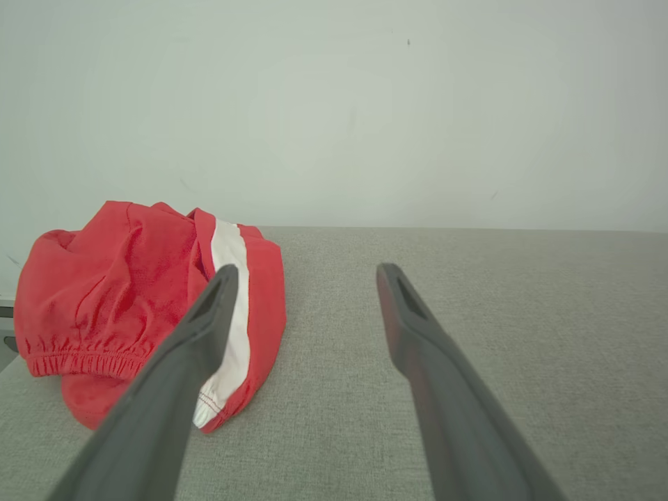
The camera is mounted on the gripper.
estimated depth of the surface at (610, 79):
562 millimetres.
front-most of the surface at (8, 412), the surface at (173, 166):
The surface at (8, 412).
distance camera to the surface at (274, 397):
237 millimetres.
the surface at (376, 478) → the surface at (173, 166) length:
600 millimetres.
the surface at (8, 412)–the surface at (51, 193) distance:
566 millimetres.
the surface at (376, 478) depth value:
196 millimetres.
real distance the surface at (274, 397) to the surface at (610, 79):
687 millimetres.
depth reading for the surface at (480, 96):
571 millimetres.
